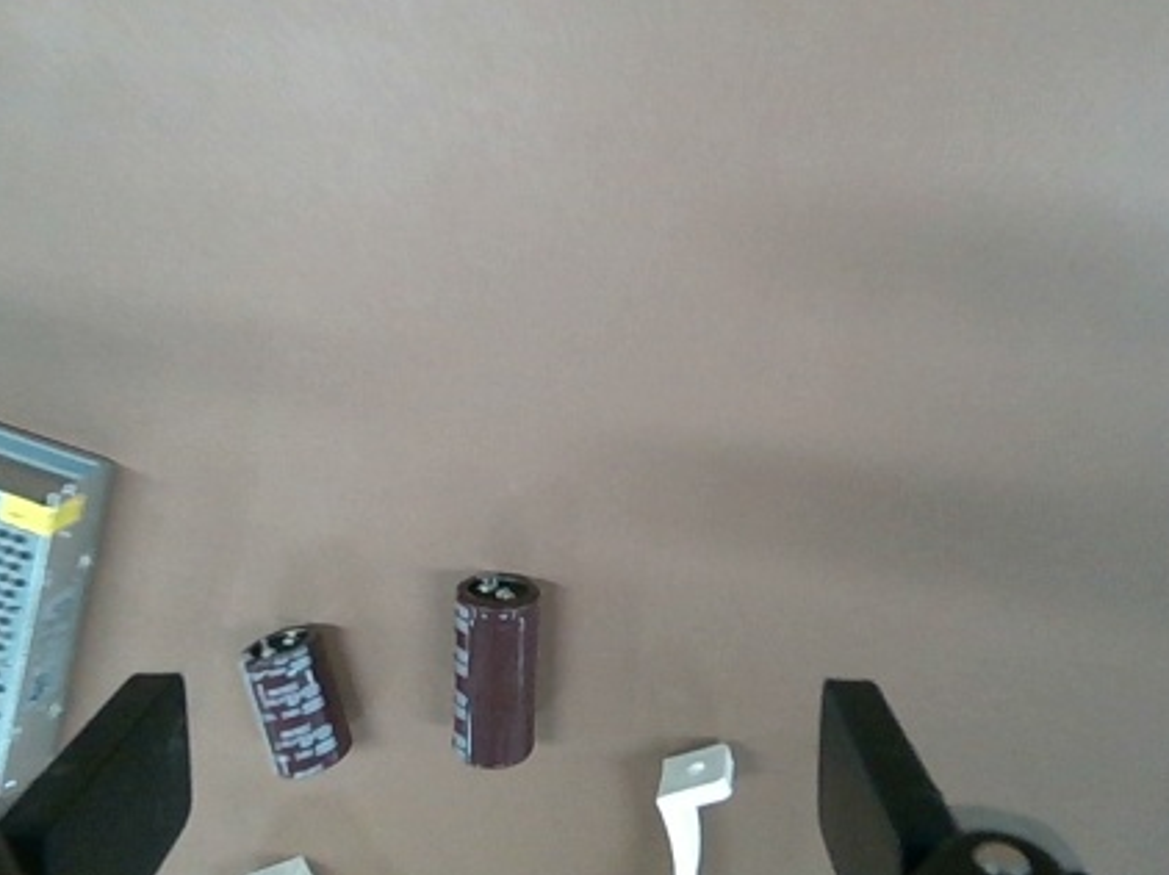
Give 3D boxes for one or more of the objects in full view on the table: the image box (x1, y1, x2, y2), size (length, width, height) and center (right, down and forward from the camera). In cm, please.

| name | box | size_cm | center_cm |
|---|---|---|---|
| dark brown cylindrical capacitor | [454, 573, 540, 770] | [6.4, 2.8, 2.6] | [-3.0, 8.1, 39.3] |
| dark brown cylindrical capacitor | [241, 626, 352, 778] | [4.9, 2.6, 2.7] | [-10.3, 9.4, 40.4] |

